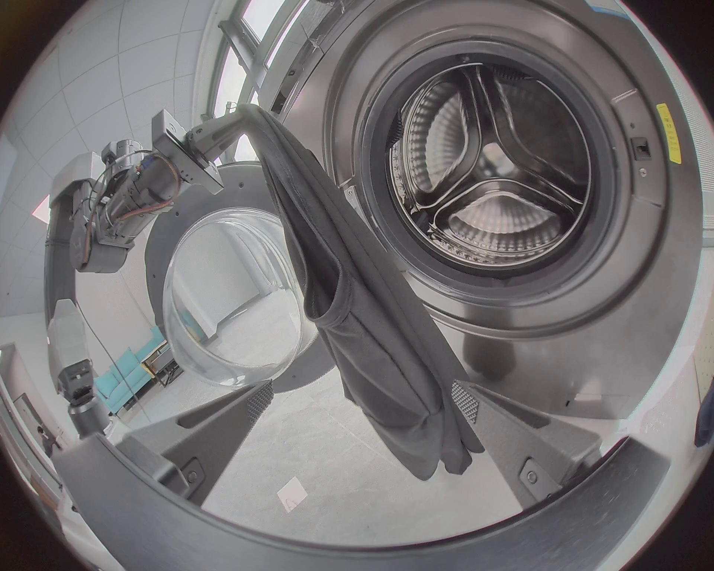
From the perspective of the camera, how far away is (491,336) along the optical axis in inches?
10.64

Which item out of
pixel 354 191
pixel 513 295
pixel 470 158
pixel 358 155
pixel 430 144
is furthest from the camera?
pixel 430 144

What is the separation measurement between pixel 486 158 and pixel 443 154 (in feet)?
0.366

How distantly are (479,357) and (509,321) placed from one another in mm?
108

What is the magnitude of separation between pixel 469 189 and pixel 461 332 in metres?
0.348

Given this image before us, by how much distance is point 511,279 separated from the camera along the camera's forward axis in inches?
9.46

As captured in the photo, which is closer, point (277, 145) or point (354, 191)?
point (277, 145)

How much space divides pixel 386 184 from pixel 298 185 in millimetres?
215

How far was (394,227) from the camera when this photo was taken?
309 millimetres

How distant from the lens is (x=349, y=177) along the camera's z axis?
0.960ft

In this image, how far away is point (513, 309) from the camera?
229 millimetres

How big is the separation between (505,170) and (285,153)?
45.7 centimetres

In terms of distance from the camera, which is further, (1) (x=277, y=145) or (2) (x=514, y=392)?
(2) (x=514, y=392)

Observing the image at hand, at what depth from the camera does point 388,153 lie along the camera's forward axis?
272 millimetres

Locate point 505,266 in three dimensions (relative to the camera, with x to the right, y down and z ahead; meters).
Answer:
(0.240, -0.031, 0.266)

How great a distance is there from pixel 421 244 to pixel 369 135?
199 millimetres

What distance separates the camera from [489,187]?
371 mm

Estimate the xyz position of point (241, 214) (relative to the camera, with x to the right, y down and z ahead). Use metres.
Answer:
(-0.186, -0.113, 0.270)

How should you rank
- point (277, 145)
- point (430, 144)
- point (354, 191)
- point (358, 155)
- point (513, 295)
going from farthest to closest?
point (430, 144), point (354, 191), point (358, 155), point (513, 295), point (277, 145)

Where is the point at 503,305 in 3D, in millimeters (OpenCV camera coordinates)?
(207, 27, 233)

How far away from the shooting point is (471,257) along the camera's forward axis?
32.3 cm

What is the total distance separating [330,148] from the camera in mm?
271
